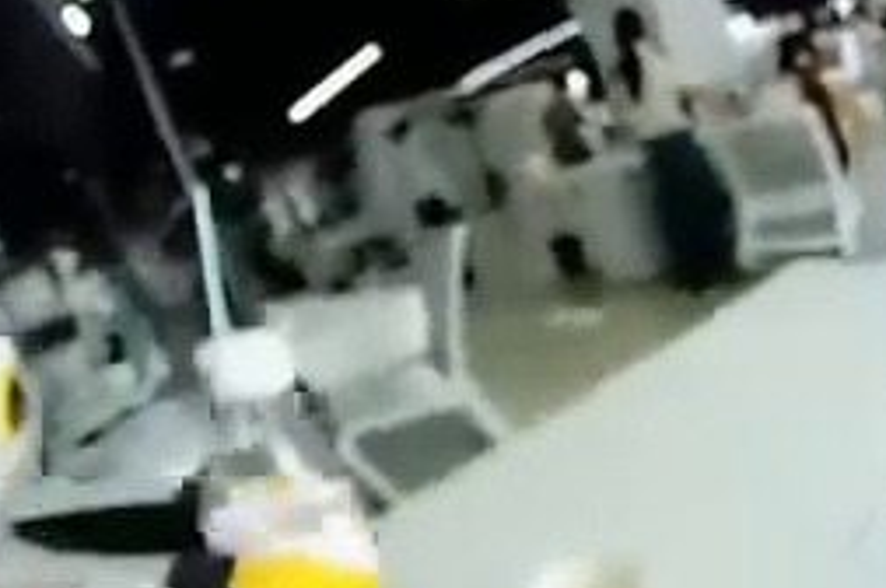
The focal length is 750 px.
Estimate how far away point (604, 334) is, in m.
3.700
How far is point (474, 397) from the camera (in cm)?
179.6
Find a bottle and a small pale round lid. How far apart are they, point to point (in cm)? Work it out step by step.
Bottle: pixel (278, 509), depth ≈ 24.3 cm
Small pale round lid: pixel (246, 365), depth ≈ 25.5 cm
Difference in the image plane ≈ 4.9 cm
Depth difference = 25.5 − 24.3 = 1.2 cm
Distance = √(difference in the image plane² + depth difference²) = √(4.9² + 1.2²) = 5.0 cm
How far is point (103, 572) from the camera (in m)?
0.216
